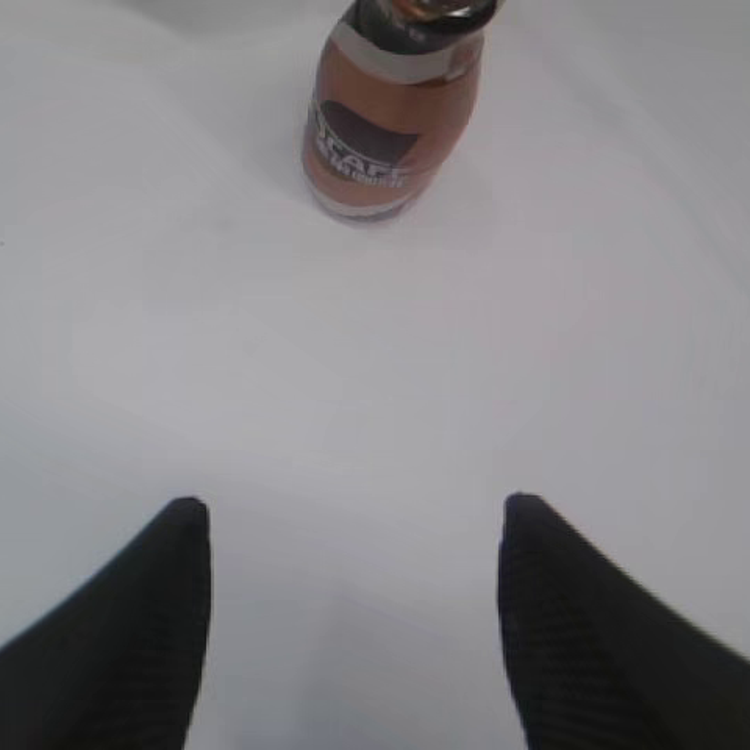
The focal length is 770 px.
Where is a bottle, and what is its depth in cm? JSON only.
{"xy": [396, 86], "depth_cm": 22.4}
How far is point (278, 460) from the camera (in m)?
0.30
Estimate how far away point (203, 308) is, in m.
0.30
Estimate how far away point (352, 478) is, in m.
0.30
